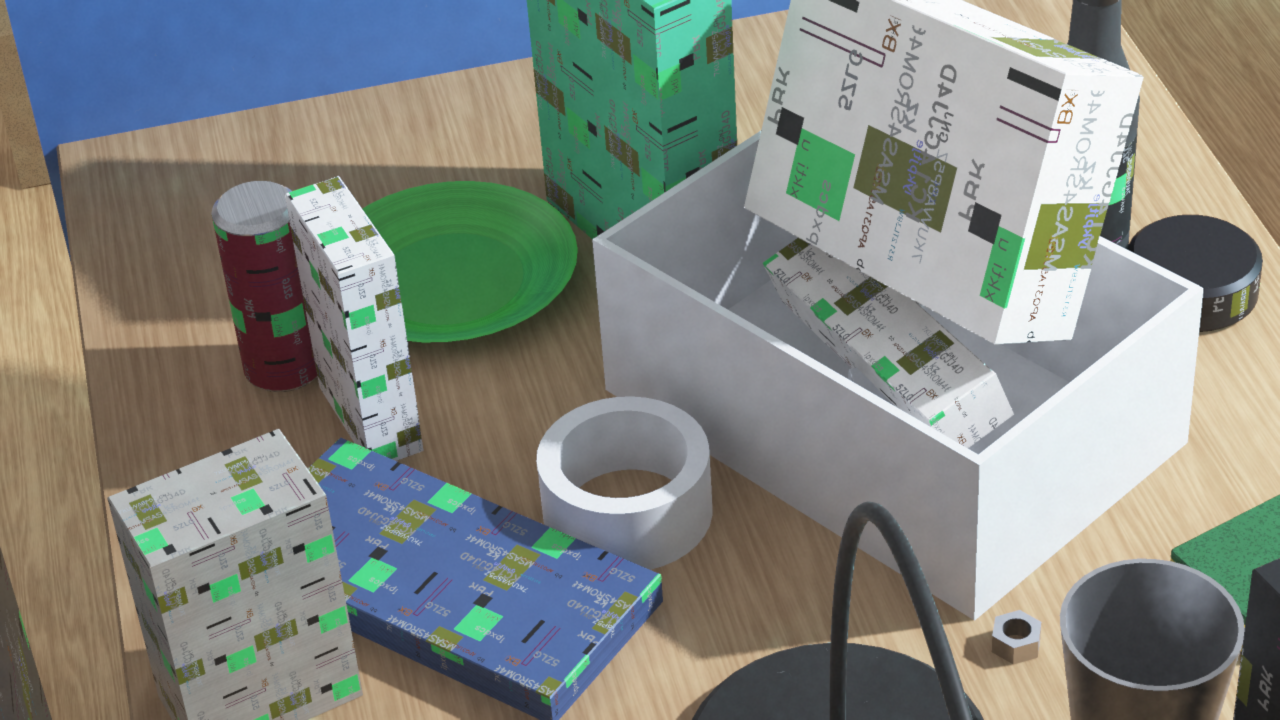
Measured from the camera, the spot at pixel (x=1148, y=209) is 1.78 meters away.
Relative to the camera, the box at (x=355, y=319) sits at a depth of 1.55 meters.
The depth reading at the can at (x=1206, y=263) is 1.68 meters.
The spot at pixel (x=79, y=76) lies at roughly 1.88 meters from the camera.
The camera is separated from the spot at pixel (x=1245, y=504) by 1.56 meters.
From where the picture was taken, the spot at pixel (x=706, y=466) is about 1.54 meters away.
